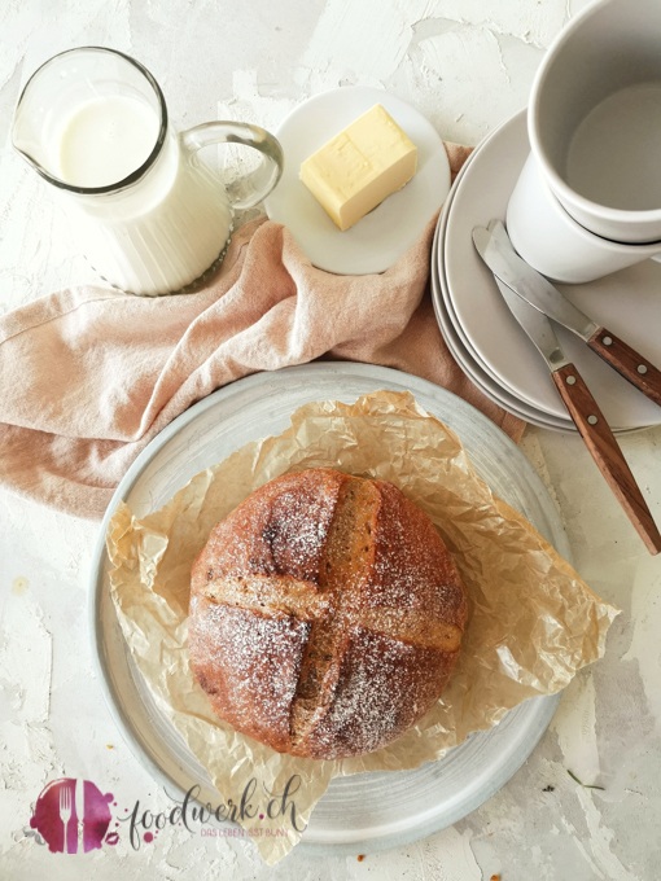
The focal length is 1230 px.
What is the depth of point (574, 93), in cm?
77.1
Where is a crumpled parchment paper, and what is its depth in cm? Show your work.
Position in the image: (469, 524)
Edge pixels: (123, 632), (570, 570)
Size in pixels = sqrt((570 - 123)**2 + (632 - 570)**2) = 451 px
Physical size ~ 30.1 cm
Depth = focal length * physical size / size in pixels = 1230 * 30.1 / 451 = 82.1 cm
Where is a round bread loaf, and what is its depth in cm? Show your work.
Position in the image: (324, 616)
Edge pixels: (298, 753), (350, 476)
Size in pixels = sqrt((350 - 298)**2 + (753 - 476)**2) = 282 px
Physical size ~ 17.7 cm
Depth = focal length * physical size / size in pixels = 1230 * 17.7 / 282 = 77.2 cm
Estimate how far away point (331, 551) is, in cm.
76.9
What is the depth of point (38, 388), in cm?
90.4
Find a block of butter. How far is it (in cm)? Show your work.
Position in the image: (360, 167)
Edge pixels: (322, 204), (401, 128)
Size in pixels = sqrt((401 - 322)**2 + (204 - 128)**2) = 110 px
Physical size ~ 7.6 cm
Depth = focal length * physical size / size in pixels = 1230 * 7.6 / 110 = 85.0 cm
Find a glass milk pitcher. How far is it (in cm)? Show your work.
Position in the image: (134, 169)
Edge pixels: (35, 73), (219, 257)
Size in pixels = sqrt((219 - 35)**2 + (257 - 73)**2) = 260 px
Physical size ~ 17.3 cm
Depth = focal length * physical size / size in pixels = 1230 * 17.3 / 260 = 81.8 cm
